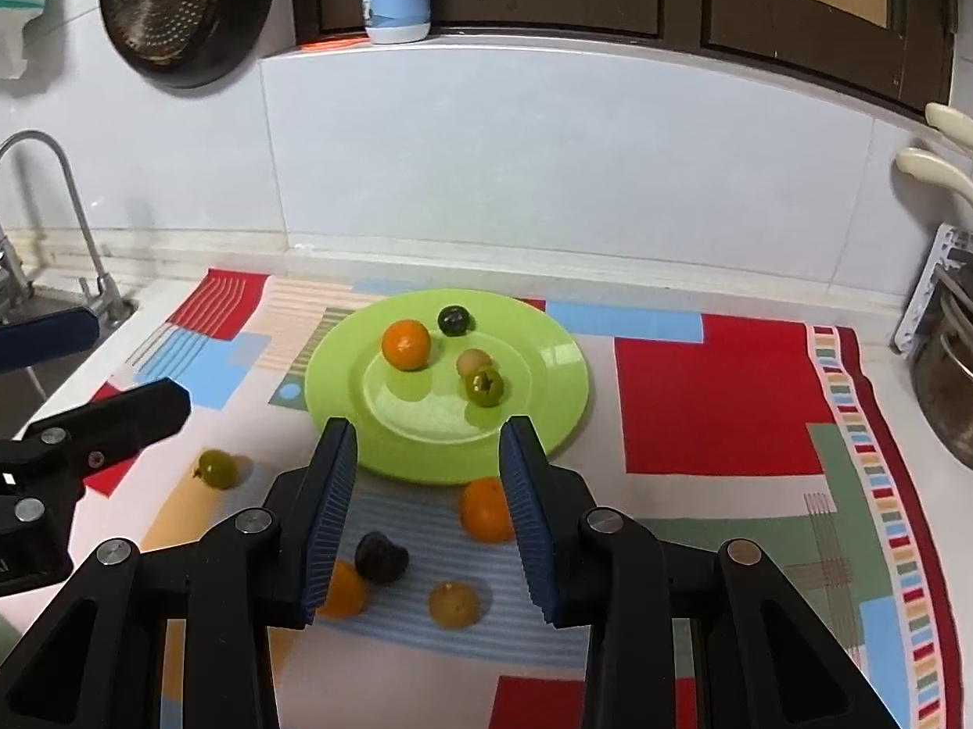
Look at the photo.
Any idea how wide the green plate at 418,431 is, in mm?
Approximately 217 millimetres.
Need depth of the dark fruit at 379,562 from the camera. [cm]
Approximately 23.3 centimetres.
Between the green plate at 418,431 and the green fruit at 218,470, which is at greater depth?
The green plate.
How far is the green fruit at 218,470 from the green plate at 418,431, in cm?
Approximately 14.5 centimetres.
